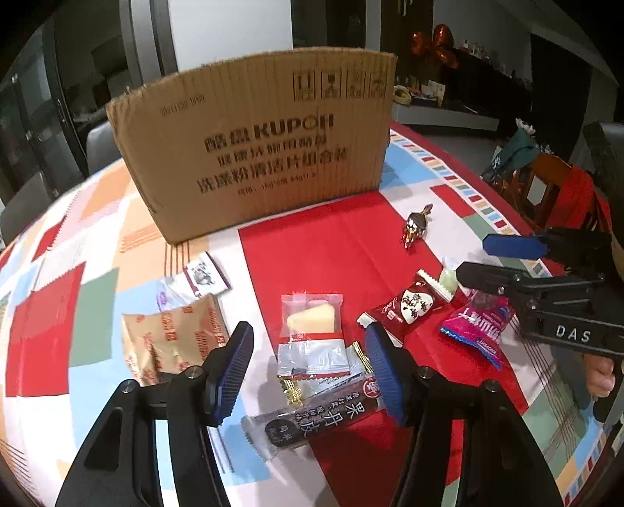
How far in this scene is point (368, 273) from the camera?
0.189m

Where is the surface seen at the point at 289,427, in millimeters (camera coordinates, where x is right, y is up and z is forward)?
(-11, -87, 108)

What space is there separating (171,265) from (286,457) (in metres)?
0.188

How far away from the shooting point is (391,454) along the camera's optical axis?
106 millimetres

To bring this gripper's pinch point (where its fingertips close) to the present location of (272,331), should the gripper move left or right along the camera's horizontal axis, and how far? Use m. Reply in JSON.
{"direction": "left", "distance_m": 0.025}

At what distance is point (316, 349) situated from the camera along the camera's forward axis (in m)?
0.141

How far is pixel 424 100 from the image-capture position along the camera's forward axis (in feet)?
5.529

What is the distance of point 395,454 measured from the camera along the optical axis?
0.348 ft

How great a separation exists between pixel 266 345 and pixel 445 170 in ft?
1.093

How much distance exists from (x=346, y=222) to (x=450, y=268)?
10.5 cm

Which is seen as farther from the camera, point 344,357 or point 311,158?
point 311,158

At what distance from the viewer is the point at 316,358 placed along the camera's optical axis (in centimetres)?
13.8

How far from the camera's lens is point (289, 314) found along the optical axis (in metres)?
0.160

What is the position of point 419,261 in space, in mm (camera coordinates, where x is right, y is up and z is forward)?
(96, 4, 195)

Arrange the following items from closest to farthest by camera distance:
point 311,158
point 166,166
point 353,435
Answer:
point 353,435 < point 166,166 < point 311,158

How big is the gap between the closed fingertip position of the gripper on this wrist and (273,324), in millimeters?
43

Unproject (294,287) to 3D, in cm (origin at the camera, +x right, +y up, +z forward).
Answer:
(-1.2, -1.7, 18.4)

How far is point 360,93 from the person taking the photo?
155 mm

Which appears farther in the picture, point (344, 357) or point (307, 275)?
point (307, 275)

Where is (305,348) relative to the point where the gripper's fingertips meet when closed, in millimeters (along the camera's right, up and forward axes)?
(-2, -16, 12)

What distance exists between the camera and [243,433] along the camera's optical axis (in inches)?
4.66

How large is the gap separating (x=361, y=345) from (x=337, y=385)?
3.5 centimetres

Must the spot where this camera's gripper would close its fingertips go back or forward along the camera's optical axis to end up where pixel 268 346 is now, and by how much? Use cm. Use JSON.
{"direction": "forward", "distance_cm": 2.5}

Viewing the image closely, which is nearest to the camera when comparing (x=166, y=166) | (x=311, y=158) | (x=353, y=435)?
(x=353, y=435)

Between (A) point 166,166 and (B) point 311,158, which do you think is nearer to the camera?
(A) point 166,166

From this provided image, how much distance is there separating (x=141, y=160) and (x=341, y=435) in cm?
23.5

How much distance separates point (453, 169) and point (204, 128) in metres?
0.333
